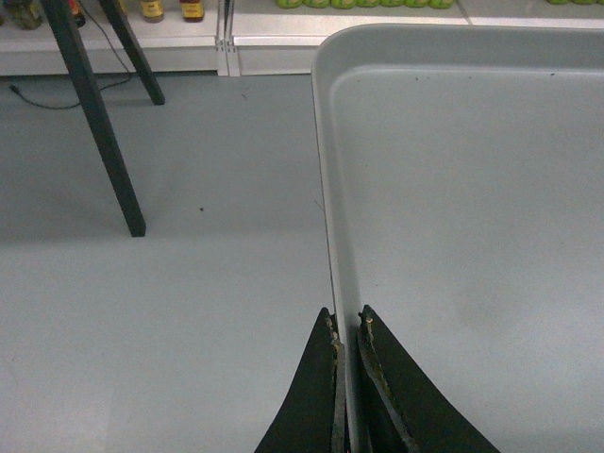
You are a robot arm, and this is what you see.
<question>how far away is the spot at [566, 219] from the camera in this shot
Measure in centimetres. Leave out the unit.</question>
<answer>12.9</answer>
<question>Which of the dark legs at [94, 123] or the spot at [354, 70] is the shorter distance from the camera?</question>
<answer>spot at [354, 70]</answer>
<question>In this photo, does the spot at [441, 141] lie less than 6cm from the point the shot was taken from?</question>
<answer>no</answer>
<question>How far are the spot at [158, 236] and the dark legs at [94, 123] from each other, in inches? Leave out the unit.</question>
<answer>13.6</answer>
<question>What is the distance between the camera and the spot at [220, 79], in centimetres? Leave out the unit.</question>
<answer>147.5</answer>
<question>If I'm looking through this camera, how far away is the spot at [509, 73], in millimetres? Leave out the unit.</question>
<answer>174</answer>
